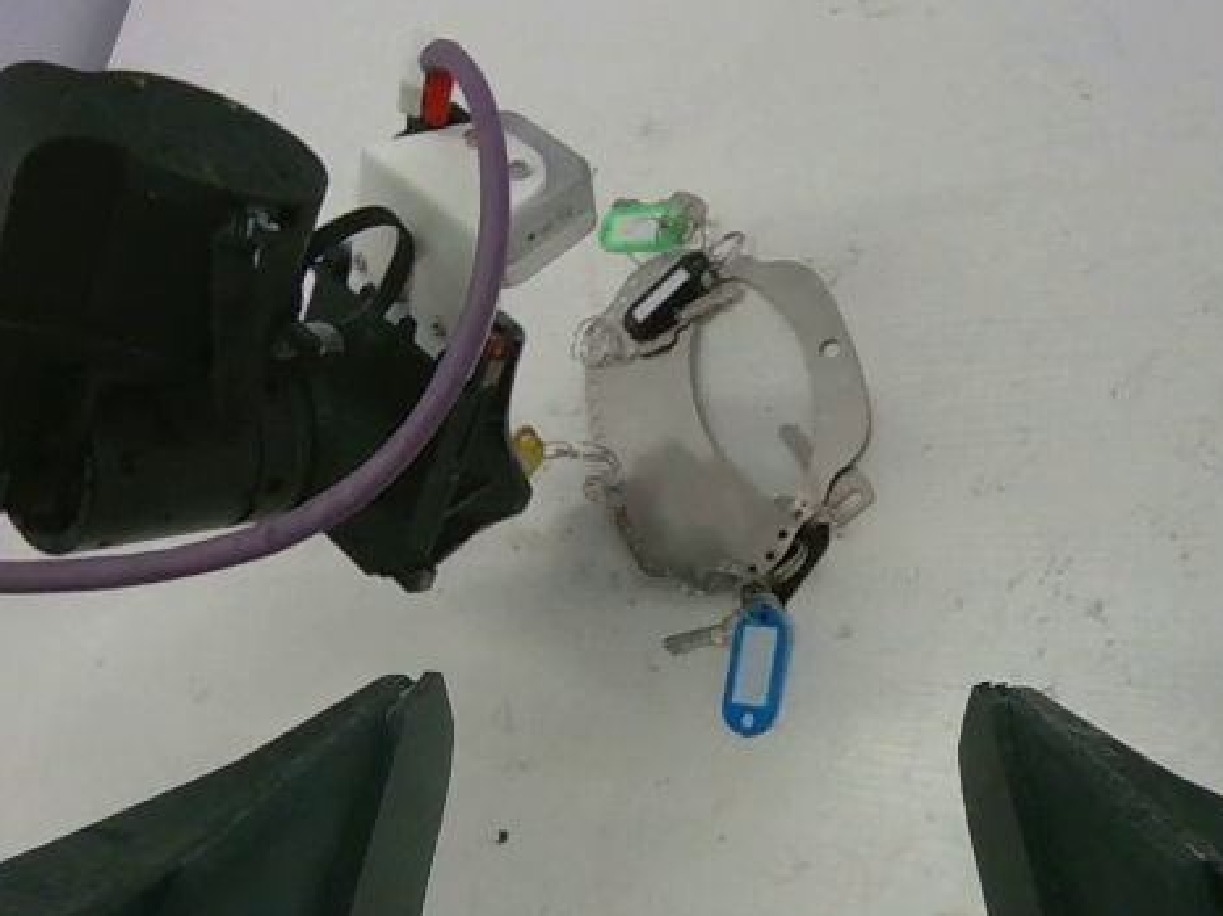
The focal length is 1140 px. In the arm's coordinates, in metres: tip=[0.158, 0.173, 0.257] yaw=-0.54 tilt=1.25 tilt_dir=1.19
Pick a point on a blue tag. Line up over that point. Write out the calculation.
Blue tag: pixel (759, 633)
Where the gripper would land: (1046, 864)
Error right in the image ≈ -0.099 m
Error up in the image ≈ 0.090 m
Image right, in the arm's axes = (cos(yaw), sin(yaw)) = (cos(-0.54), sin(-0.54)) = (0.858, -0.514)
Image up, in the arm's axes = (-sin(yaw), cos(yaw)) = (0.514, 0.858)
Move = error right * image right + error up * image up = -0.099 * (0.858, -0.514) + 0.090 * (0.514, 0.858) = (-0.039, 0.128) m
Goal = tip + move = (0.158, 0.173) + (-0.039, 0.128) = (0.119, 0.301) m
Length of the move = sqrt((-0.039)^2 + 0.128^2) = 0.134 m
Lined up to begin with (within 0.02 m)? 0.134 >= 0.02, so no
